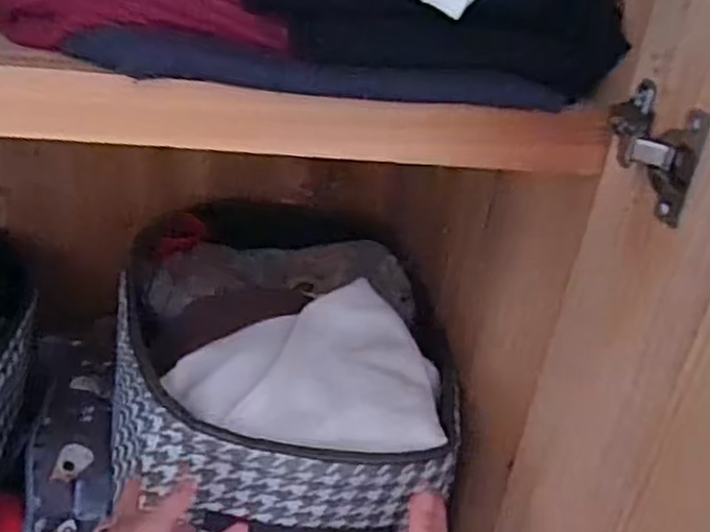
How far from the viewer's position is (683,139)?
1.167 ft

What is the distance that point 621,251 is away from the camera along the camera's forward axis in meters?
0.405

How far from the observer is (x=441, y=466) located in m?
0.579

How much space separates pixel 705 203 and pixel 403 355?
0.348 m

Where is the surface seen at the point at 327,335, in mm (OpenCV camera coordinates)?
(-25, 62, 652)

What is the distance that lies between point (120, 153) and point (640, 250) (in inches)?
28.28

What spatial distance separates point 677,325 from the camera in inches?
14.30

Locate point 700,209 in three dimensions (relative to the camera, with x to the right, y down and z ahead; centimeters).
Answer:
(16.3, -2.7, 34.5)

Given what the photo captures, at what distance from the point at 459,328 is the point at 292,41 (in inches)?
14.63

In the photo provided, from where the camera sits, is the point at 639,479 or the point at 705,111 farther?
the point at 639,479

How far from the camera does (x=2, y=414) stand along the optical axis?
0.693 metres

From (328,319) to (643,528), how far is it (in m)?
0.337

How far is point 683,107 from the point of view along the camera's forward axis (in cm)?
35.7

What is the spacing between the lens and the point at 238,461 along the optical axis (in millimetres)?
534

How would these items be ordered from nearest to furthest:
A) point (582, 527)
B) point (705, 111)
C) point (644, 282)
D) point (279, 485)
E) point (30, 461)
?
1. point (705, 111)
2. point (644, 282)
3. point (582, 527)
4. point (279, 485)
5. point (30, 461)

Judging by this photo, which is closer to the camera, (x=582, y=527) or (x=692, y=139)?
(x=692, y=139)

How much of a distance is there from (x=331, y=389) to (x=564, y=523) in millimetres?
217

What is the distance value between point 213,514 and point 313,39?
372mm

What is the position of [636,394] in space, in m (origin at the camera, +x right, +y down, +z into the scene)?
(0.152, 0.070, 0.394)

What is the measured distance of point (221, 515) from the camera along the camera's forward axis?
571mm

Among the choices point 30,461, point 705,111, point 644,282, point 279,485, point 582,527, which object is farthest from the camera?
point 30,461

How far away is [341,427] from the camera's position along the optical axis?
578 mm

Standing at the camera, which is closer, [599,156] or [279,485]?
[599,156]
